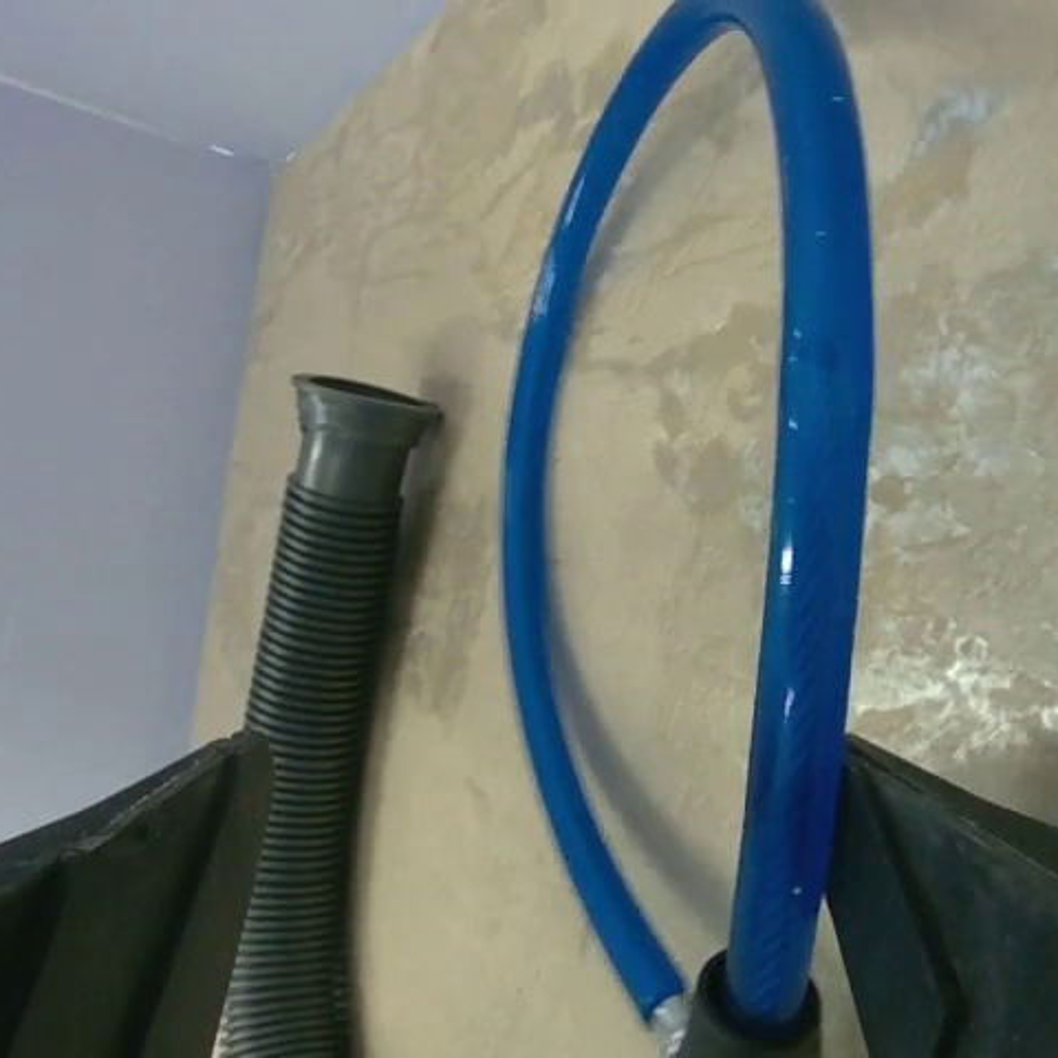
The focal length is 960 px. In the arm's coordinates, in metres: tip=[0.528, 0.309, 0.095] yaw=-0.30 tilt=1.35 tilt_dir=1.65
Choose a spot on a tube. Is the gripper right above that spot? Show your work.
Tube: pixel (360, 419)
Where the gripper would land: (855, 804)
Gap right in the image ≈ -0.155 m
Gap up in the image ≈ 0.146 m
Image right, in the arm's axes = (cos(yaw), sin(yaw)) = (cos(-0.30), sin(-0.30)) = (0.955, -0.296)
Image up, in the arm's axes = (-sin(yaw), cos(yaw)) = (0.296, 0.955)
Move = gap right × image right + gap up × image up = -0.155 × (0.955, -0.296) + 0.146 × (0.296, 0.955) = (-0.105, 0.185) m
New position = tip + move = (0.528, 0.309) + (-0.105, 0.185) = (0.423, 0.494) m
Length of the move = √((-0.105)² + 0.185²) = 0.213 m
Lined up (within 0.02 m)? 0.213 ≥ 0.02, so no
